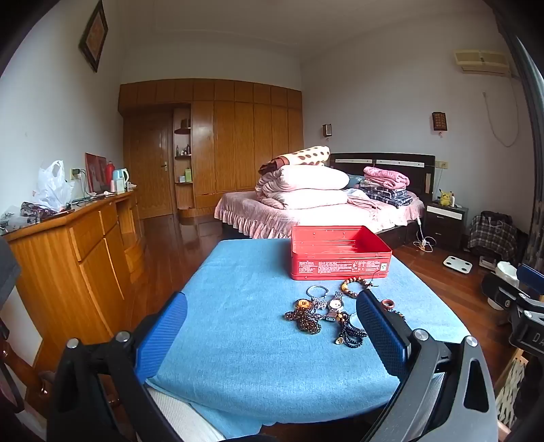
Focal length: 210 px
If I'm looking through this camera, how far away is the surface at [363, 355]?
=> 242 millimeters
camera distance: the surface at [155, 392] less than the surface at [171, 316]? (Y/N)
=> N
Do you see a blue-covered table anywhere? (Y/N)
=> Y
